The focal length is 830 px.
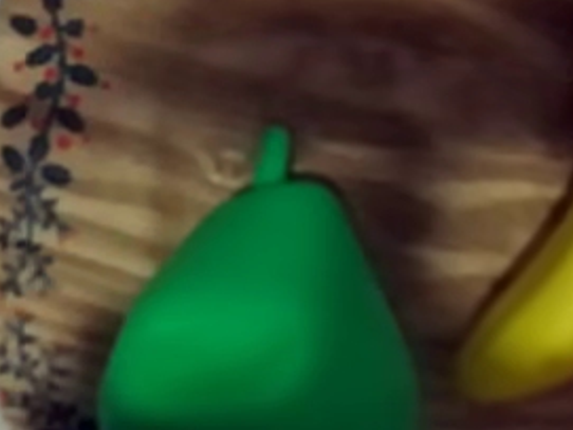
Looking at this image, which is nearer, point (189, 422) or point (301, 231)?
point (189, 422)

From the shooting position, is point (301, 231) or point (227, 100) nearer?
point (301, 231)

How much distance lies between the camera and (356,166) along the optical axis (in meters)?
0.191

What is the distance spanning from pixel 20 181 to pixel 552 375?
12.9 cm

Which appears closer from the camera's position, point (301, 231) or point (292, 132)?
point (301, 231)

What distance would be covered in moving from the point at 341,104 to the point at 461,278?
49 mm

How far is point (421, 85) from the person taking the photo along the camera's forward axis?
0.625 feet

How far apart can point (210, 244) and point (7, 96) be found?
0.228 feet

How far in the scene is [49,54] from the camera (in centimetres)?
18.9

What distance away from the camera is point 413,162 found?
0.624 feet

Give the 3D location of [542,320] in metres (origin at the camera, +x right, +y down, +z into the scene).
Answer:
(0.053, 0.022, 0.164)

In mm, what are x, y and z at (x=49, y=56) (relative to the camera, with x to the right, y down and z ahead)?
(-57, -38, 189)

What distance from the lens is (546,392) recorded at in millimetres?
187

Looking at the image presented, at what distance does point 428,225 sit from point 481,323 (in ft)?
0.087

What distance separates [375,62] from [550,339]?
0.248 ft

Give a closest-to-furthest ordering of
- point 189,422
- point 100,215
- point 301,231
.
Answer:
point 189,422 < point 301,231 < point 100,215

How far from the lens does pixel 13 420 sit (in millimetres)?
185

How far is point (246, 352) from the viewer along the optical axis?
0.138m

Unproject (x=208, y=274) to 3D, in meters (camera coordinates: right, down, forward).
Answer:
(-0.014, 0.011, 0.150)

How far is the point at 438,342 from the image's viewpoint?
0.189m

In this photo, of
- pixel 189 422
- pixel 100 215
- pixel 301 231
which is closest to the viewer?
pixel 189 422

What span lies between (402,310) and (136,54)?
0.087 meters

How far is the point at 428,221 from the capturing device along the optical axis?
190mm
